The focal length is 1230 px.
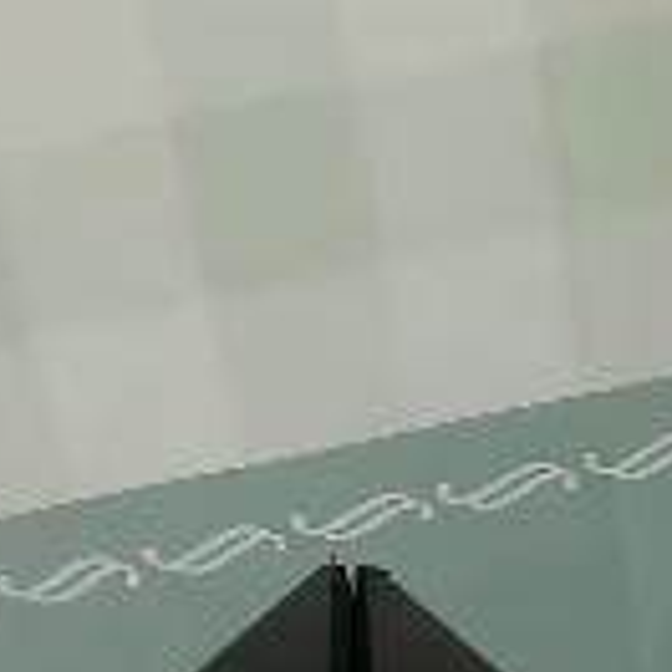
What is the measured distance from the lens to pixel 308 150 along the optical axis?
0.263 metres

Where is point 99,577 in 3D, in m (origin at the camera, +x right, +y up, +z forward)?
(-0.055, -0.057, 0.284)

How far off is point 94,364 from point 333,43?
0.283ft

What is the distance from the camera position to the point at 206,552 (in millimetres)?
285

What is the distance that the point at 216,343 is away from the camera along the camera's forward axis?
273mm

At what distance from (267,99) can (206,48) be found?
1.6 centimetres

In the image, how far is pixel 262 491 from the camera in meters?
0.282

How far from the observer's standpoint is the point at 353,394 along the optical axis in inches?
10.94

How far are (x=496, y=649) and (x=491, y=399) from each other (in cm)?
6.4

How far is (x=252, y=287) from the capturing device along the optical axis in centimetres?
27.0

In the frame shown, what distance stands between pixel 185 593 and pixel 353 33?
13.2 centimetres

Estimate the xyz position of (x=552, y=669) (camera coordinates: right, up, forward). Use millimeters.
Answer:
(53, -82, 296)

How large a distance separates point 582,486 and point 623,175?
0.239 feet

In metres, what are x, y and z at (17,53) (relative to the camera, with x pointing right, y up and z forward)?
(-0.065, 0.057, 0.255)

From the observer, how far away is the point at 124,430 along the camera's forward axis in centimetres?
27.6

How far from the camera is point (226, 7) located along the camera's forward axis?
25.5cm

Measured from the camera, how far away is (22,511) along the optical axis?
280mm
